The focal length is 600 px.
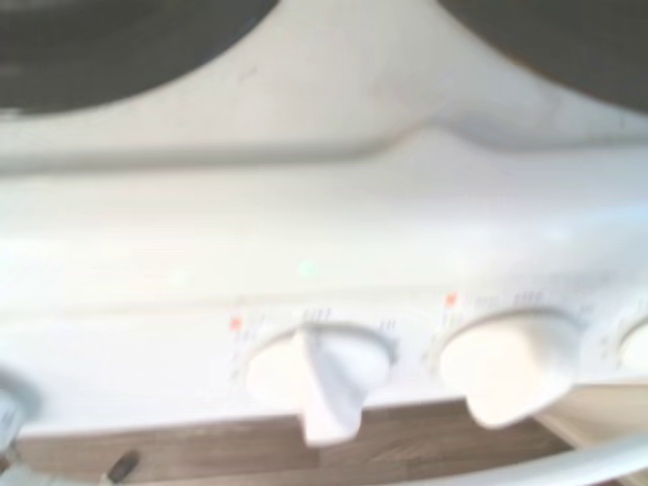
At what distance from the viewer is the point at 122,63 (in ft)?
0.576

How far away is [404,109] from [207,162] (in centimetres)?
6.4

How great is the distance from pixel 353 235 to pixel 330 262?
0.038ft

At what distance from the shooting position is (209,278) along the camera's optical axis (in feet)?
0.589

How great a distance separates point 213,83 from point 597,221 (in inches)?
4.87

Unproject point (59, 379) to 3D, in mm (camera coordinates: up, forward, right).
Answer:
(-45, 206, -92)

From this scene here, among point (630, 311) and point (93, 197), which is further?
point (630, 311)

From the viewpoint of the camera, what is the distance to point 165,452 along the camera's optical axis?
3.579 ft

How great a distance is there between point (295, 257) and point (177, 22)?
0.248 ft

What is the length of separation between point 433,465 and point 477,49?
1059 millimetres

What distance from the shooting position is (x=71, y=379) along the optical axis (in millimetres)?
207

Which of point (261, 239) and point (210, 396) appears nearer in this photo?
point (261, 239)

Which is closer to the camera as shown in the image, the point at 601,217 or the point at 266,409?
the point at 601,217

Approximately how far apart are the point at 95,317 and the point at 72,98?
64 millimetres

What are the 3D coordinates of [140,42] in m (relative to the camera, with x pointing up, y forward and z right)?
(0.059, 0.176, -0.055)

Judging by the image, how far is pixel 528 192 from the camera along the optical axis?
18.0 cm

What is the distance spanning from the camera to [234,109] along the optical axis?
18.5cm

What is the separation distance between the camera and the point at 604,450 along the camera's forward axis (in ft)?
1.035

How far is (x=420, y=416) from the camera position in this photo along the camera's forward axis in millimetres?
1146

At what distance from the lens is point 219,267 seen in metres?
0.177

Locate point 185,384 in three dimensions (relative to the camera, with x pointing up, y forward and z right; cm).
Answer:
(-5.0, 22.1, -5.3)
